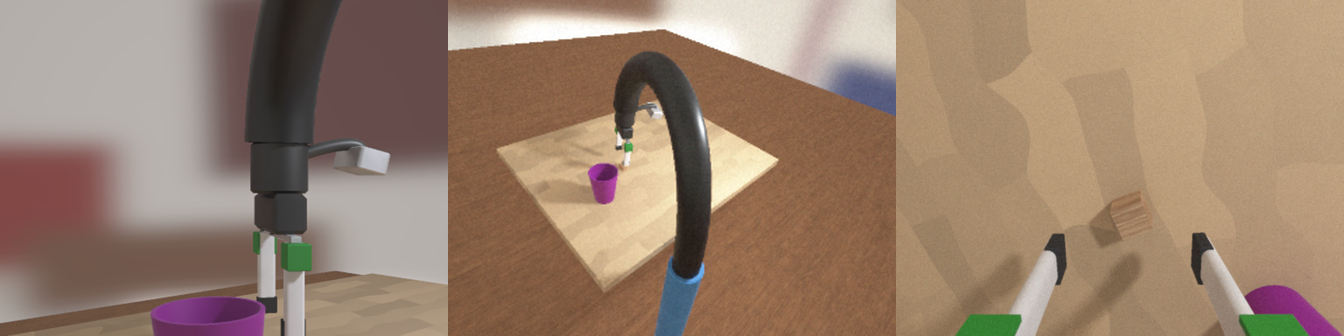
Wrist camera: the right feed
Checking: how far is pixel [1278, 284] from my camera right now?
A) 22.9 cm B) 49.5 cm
A
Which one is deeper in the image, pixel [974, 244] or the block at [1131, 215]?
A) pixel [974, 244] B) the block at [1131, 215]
A
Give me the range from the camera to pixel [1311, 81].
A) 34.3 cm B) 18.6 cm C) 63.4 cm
B
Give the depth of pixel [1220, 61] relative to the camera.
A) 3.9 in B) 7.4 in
B
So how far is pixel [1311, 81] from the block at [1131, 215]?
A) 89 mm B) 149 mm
B
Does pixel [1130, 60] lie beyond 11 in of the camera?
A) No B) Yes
A
